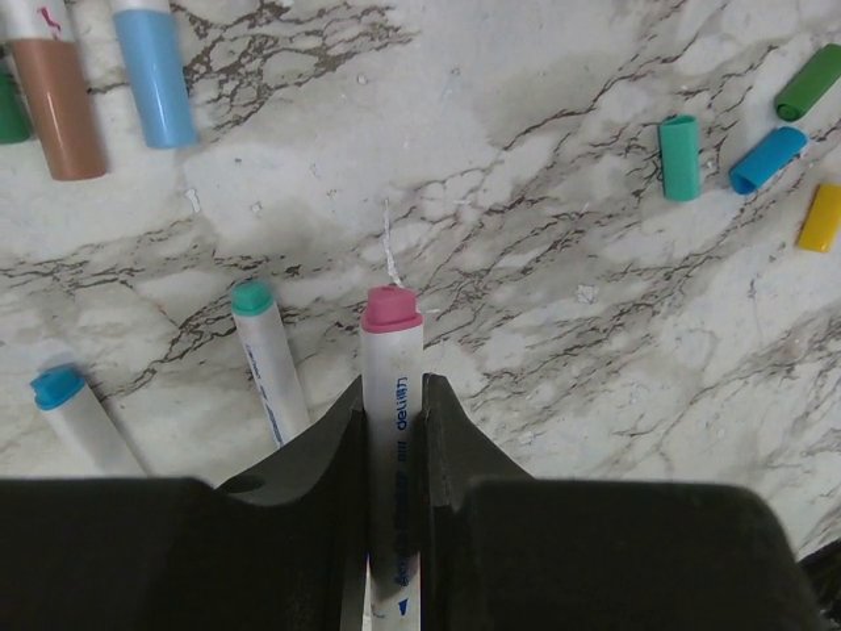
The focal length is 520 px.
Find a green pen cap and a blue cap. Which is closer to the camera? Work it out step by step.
Green pen cap: pixel (678, 132), depth ≈ 18.6 cm
Blue cap: pixel (57, 387), depth ≈ 14.0 cm
Depths: 14.0 < 18.6
Answer: blue cap
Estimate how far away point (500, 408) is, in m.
0.214
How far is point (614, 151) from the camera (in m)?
0.189
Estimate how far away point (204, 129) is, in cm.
13.8
